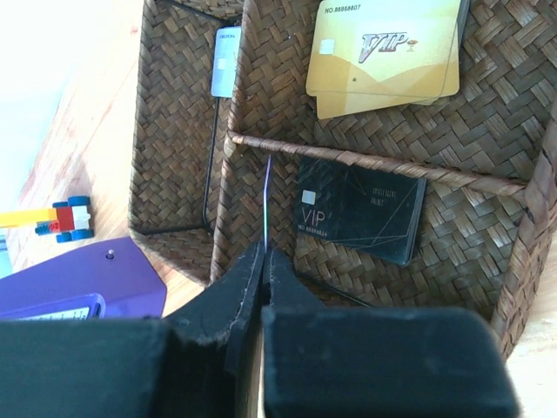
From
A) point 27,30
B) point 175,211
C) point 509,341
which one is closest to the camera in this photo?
point 509,341

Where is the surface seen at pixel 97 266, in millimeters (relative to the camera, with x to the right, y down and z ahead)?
(-198, 63, 410)

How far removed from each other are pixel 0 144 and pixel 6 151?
0.022 meters

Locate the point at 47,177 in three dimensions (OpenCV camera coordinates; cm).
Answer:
(-40.1, -5.5, 64.7)

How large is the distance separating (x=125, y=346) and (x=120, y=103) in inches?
18.79

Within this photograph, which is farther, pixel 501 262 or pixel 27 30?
pixel 27 30

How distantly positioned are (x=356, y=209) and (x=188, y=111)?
0.549ft

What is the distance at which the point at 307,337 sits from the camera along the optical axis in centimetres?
3.2

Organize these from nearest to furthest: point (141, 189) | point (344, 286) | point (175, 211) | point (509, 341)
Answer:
point (509, 341)
point (344, 286)
point (141, 189)
point (175, 211)

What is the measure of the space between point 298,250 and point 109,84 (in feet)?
1.149

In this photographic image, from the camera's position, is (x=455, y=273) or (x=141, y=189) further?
(x=141, y=189)

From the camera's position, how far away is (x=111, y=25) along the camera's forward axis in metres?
0.453

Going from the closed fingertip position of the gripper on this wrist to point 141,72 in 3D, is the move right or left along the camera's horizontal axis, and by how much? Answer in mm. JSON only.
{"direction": "left", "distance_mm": 95}

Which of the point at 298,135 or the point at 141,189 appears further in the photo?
the point at 141,189

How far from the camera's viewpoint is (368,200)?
8.89 inches

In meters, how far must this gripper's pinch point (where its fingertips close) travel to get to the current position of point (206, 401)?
0.096

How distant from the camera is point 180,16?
0.280 meters

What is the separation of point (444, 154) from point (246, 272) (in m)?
0.150

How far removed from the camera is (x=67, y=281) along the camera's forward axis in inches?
15.02

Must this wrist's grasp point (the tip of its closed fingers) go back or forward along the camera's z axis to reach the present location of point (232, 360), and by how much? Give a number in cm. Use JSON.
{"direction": "back", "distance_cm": 9.0}

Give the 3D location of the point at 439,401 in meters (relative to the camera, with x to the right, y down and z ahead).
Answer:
(0.013, 0.015, 0.029)

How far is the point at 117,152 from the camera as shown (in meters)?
0.467

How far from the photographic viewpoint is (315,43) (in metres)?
0.233

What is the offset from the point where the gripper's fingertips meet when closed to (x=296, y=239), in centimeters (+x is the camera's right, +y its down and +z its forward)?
(1.8, 0.5, 12.9)

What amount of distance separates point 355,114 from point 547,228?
14.1cm

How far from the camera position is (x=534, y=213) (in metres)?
0.117

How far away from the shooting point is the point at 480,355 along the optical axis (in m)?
0.032
